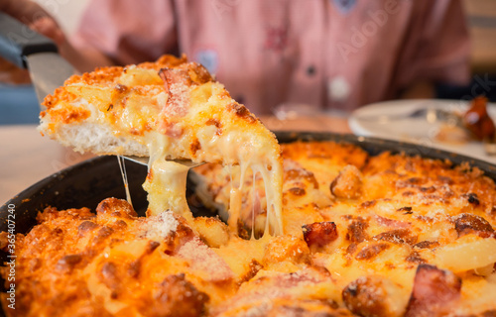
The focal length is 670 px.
The bacon piece located at (205, 261) is at a depth of 310 millimetres.
